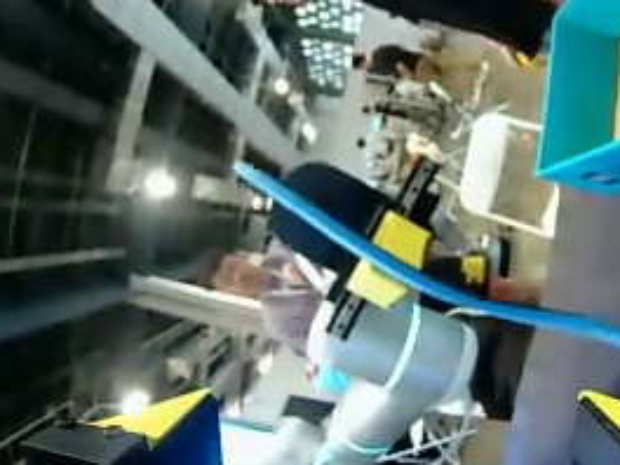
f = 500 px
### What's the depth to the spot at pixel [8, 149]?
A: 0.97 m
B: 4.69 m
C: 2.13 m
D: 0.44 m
B

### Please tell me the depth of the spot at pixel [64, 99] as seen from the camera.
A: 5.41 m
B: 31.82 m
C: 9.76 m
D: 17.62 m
A

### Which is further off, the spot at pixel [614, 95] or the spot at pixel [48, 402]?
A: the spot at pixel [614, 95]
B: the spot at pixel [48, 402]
B

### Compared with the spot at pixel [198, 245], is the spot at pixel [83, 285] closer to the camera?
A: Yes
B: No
A

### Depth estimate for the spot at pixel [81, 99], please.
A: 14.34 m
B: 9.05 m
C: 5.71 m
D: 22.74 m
C

